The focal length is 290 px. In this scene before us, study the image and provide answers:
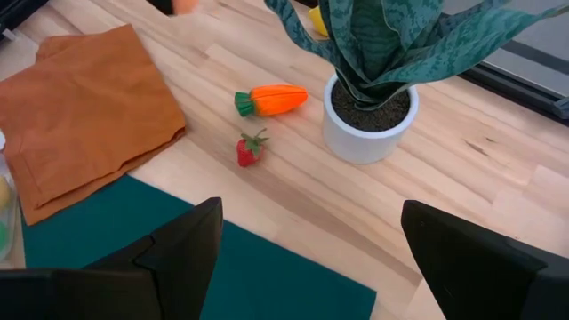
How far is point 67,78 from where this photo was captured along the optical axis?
0.419m

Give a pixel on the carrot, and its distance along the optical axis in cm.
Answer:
[270,99], 35.8 cm

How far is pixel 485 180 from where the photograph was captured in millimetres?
330

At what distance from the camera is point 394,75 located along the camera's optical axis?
8.09 inches

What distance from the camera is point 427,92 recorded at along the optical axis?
37.6 cm

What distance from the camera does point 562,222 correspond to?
0.307 meters

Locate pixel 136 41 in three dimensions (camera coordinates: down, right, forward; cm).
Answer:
(-18.8, -22.6, 44.6)

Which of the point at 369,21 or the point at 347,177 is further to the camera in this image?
the point at 347,177

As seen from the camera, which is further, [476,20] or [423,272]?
[476,20]

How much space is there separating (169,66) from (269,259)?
1.044 feet

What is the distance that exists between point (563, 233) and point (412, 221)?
1.068 feet

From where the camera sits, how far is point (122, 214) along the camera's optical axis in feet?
1.163

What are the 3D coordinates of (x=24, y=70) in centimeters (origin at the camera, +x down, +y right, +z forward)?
(-13.4, -37.6, 41.8)

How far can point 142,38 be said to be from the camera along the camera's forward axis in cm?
46.0

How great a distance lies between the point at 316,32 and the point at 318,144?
181 millimetres

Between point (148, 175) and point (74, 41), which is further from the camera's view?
point (74, 41)

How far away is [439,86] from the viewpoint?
0.378 m

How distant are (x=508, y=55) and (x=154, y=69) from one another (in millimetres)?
484
